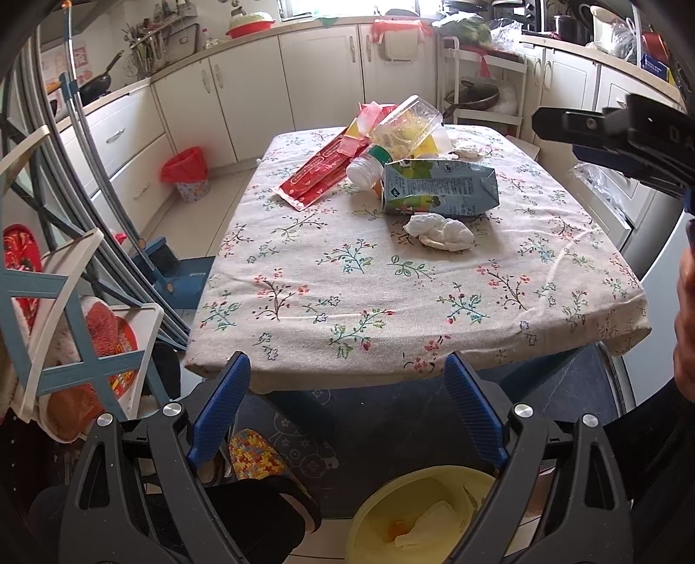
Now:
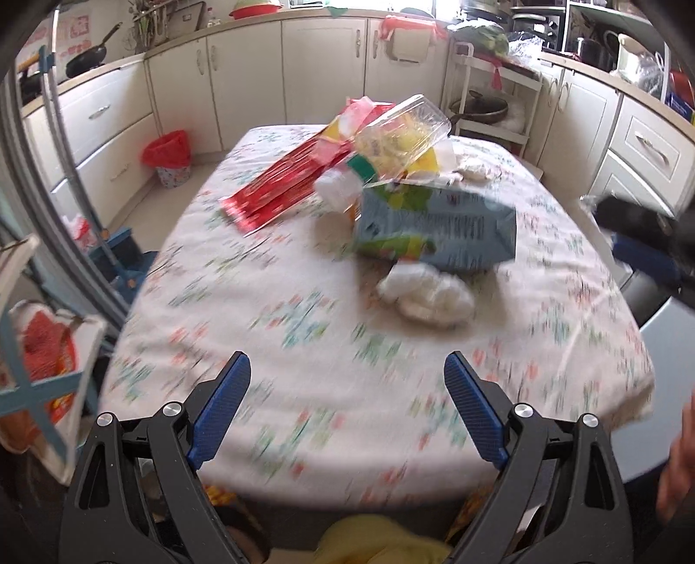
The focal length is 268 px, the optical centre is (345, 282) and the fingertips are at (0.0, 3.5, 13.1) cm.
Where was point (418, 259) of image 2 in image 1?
[429, 210]
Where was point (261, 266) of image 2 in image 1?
[315, 228]
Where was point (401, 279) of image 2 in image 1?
[418, 223]
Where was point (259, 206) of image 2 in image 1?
[304, 191]
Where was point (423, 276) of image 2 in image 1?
[433, 221]
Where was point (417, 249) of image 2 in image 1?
[427, 203]
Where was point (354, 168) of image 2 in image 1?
[374, 156]
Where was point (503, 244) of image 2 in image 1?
[489, 195]
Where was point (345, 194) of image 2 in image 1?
[371, 175]
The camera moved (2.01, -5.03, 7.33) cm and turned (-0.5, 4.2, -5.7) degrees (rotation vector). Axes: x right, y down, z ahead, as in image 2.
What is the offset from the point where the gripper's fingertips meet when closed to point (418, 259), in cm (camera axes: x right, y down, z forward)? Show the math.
Same point in image 1: (429, 210)
Lens distortion: too large to triangulate
Depth by eye ~ 18.3 cm
Right of the camera = (x - centre x) * depth / focal length = (418 - 345) * 18.3 / 268 = 5.0 cm
Down from the camera = (y - centre y) * depth / focal length = (259 - 282) * 18.3 / 268 = -1.6 cm
Offset = (right, down, depth) - fingertips = (5.0, -1.6, 18.3) - (0.0, 3.5, 13.1) = (5.0, -5.1, 5.2) cm
Between the fingers? no
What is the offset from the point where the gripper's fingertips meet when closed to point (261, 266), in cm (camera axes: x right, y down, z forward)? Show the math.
Same point in image 1: (315, 228)
Lens distortion: small
With the camera's turn undone = (315, 228) rotated by (0.5, -4.2, 5.7) degrees = (301, 221)
Parallax in y = 221 - 266 = -45 px
Pixels from centre = 221 - 282 = -61 px
Depth = (focal length * move down - pixels from centre * move ahead) / parallax = (268 * (-5.03) - (-61) * 7.33) / (-45) = (-1348.04 - (-447.13)) / (-45) = -900.91 / (-45) = 20.0 cm
Right of the camera ~ -6.5 cm
Down from the camera ~ -1.3 cm
Offset = (right, down, depth) - fingertips = (-6.5, -1.3, 20.0) - (0.0, 3.5, 13.1) = (-6.5, -4.8, 6.9) cm
Between the fingers? no
